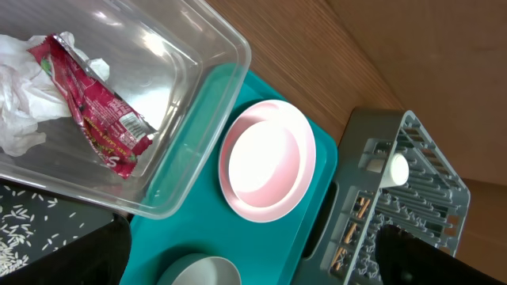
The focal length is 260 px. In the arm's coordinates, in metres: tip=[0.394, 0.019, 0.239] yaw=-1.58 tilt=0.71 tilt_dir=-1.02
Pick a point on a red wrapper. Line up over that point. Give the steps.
Red wrapper: at (108, 119)
Spot straight below the gripper: (132, 156)
Error right in the picture: about -0.020 m
Error up in the picture: about 0.039 m
Picture right, in the arm's axes = (cos(yaw), sin(yaw)) = (cos(-1.58), sin(-1.58)) = (-0.009, -1.000)
Picture up, in the arm's axes = (-sin(yaw), cos(yaw)) = (1.000, -0.009)
Move = error right * picture right + error up * picture up = -0.020 * (-0.009, -1.000) + 0.039 * (1.000, -0.009) = (0.039, 0.020) m
New position = tip + move = (0.394, 0.019) + (0.039, 0.020) = (0.433, 0.039) m
Length of the move = sqrt(0.039^2 + 0.020^2) = 0.044 m
Lined up before moving (within 0.02 m)? 0.044 >= 0.02, so no
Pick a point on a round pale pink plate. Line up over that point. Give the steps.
Round pale pink plate: at (273, 111)
Spot straight below the gripper: (132, 156)
Error right in the picture: about 0.201 m
Error up in the picture: about 0.052 m
Picture right, in the arm's axes = (cos(yaw), sin(yaw)) = (cos(-1.58), sin(-1.58)) = (-0.009, -1.000)
Picture up, in the arm's axes = (-sin(yaw), cos(yaw)) = (1.000, -0.009)
Move = error right * picture right + error up * picture up = 0.201 * (-0.009, -1.000) + 0.052 * (1.000, -0.009) = (0.050, -0.201) m
New position = tip + move = (0.394, 0.019) + (0.050, -0.201) = (0.444, -0.182) m
Length of the move = sqrt(0.050^2 + (-0.201)^2) = 0.207 m
Lined up before moving (within 0.02 m)? 0.207 >= 0.02, so no
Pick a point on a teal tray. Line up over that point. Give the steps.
Teal tray: at (204, 229)
Spot straight below the gripper: (132, 156)
Error right in the picture: about 0.094 m
Error up in the picture: about -0.113 m
Picture right, in the arm's axes = (cos(yaw), sin(yaw)) = (cos(-1.58), sin(-1.58)) = (-0.009, -1.000)
Picture up, in the arm's axes = (-sin(yaw), cos(yaw)) = (1.000, -0.009)
Move = error right * picture right + error up * picture up = 0.094 * (-0.009, -1.000) + (-0.113) * (1.000, -0.009) = (-0.114, -0.093) m
New position = tip + move = (0.394, 0.019) + (-0.114, -0.093) = (0.280, -0.074) m
Length of the move = sqrt((-0.114)^2 + (-0.093)^2) = 0.147 m
Lined up before moving (within 0.02 m)? 0.147 >= 0.02, so no
